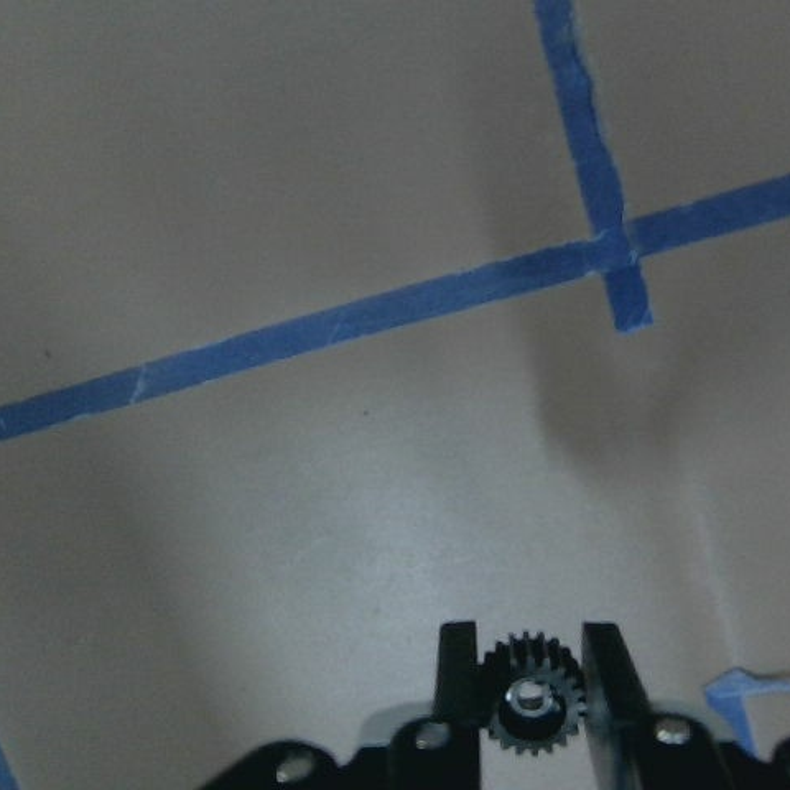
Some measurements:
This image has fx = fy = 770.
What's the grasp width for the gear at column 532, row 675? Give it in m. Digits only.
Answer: 0.016
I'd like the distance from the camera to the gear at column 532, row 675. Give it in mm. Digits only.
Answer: 147
